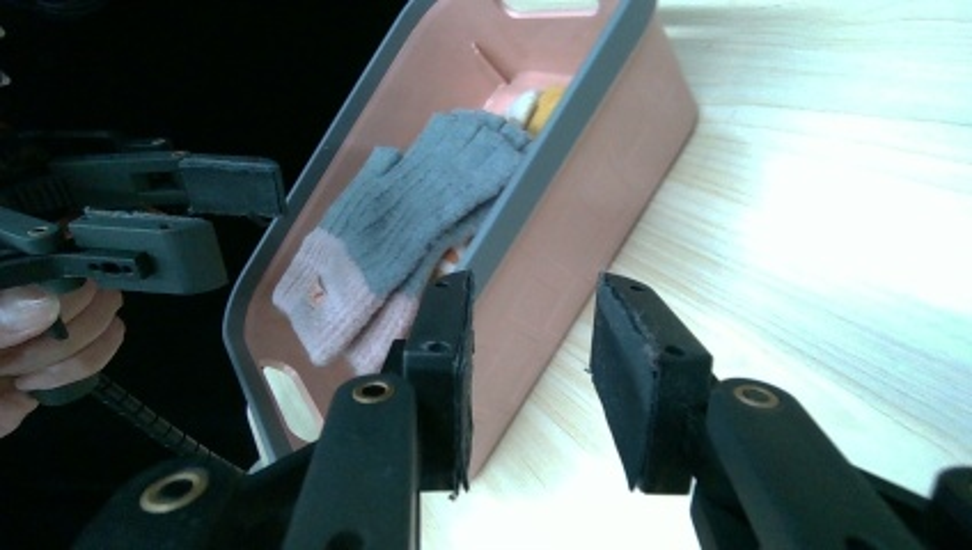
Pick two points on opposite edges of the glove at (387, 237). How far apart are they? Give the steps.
Real size ≈ 16.0 cm
Edges: (307, 352), (477, 111)
Apparent size = sqrt((477 - 307)^2 + (352 - 111)^2) = 295 px
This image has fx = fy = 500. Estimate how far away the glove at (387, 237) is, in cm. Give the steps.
Distance from the camera = focal length * real size / apparent size = 500 * 16.0 / 295 = 27.1 cm
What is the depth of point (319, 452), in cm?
5.7
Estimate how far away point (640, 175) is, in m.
0.235
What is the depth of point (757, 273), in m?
0.204
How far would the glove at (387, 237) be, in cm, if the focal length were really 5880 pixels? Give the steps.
Distance from the camera = focal length * real size / apparent size = 5880 * 16.0 / 295 = 318.9 cm
